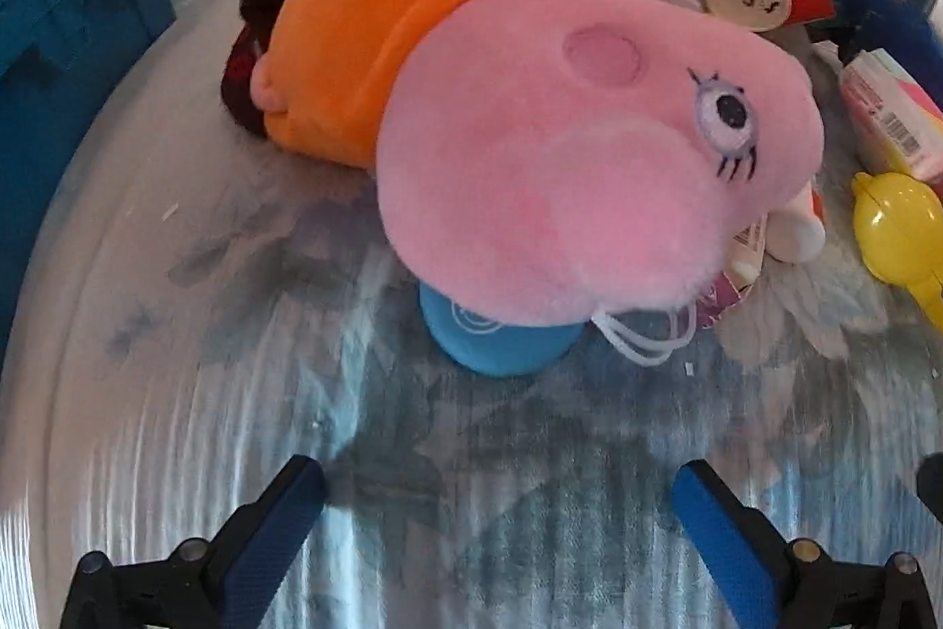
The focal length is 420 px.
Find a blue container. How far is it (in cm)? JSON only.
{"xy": [494, 349], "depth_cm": 9.8}
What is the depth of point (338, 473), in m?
0.093
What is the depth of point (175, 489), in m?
0.088
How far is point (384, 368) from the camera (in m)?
0.102
